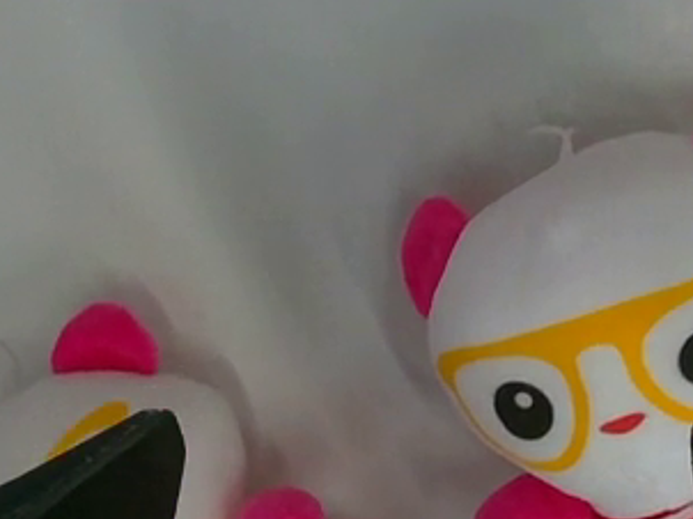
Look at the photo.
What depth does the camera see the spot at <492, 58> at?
31.4 centimeters
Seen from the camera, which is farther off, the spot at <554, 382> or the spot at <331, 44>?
the spot at <331, 44>
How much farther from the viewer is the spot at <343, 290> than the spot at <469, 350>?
6.9 centimeters
